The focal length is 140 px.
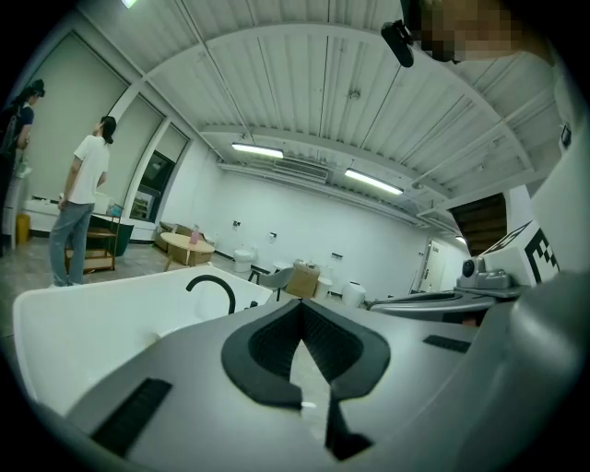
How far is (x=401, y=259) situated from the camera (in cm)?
334.4

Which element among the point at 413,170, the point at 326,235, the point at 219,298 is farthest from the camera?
the point at 326,235

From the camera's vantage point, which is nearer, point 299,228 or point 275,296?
point 275,296

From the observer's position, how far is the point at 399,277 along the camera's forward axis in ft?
10.888

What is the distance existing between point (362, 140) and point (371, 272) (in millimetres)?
3039

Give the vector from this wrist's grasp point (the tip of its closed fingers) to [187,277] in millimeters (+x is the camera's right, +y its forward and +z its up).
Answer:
(-909, 838, -299)

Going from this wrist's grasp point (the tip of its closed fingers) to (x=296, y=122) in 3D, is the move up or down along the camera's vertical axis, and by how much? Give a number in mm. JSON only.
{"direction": "up", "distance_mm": 1837}

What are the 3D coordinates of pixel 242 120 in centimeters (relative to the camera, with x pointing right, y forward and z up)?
(-86.1, 175.6, 181.6)

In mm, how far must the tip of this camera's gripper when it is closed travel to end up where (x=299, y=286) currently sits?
2718

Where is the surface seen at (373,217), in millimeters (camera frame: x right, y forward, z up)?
(2031, 3440, 482)

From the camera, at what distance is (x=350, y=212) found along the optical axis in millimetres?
3474

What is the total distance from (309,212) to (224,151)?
2.820 metres

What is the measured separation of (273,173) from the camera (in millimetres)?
3193

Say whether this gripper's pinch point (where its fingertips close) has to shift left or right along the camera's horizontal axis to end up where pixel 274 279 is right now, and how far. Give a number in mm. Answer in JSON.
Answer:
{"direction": "left", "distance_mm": 252}

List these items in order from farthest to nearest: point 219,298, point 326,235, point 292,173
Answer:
point 326,235
point 292,173
point 219,298

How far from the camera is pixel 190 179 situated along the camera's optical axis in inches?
105.40

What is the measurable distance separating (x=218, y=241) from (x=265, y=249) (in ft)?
4.533

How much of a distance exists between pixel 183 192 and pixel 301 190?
2891 millimetres

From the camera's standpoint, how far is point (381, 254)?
3.374 meters

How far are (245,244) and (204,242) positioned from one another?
1815mm

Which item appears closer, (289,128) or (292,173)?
(289,128)

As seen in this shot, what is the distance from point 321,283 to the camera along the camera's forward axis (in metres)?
2.782

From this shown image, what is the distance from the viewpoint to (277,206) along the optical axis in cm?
358.8

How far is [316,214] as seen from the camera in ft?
11.538

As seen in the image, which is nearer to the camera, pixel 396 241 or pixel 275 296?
pixel 275 296

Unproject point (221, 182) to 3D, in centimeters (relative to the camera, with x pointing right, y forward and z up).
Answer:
(-224.4, 370.2, 157.7)

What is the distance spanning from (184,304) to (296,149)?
9.815 feet
